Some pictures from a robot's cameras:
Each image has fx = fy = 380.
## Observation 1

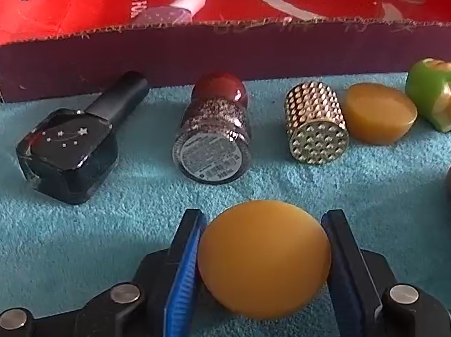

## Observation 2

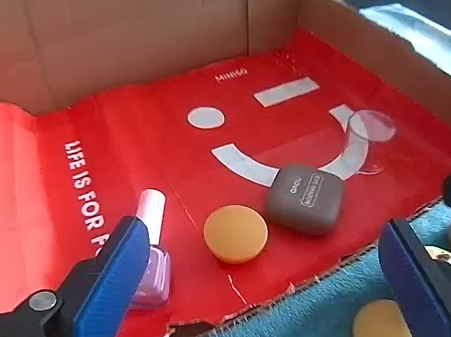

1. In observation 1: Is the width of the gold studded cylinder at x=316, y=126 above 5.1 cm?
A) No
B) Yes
A)
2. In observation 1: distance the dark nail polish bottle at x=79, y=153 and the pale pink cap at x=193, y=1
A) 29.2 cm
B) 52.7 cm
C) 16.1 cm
C)
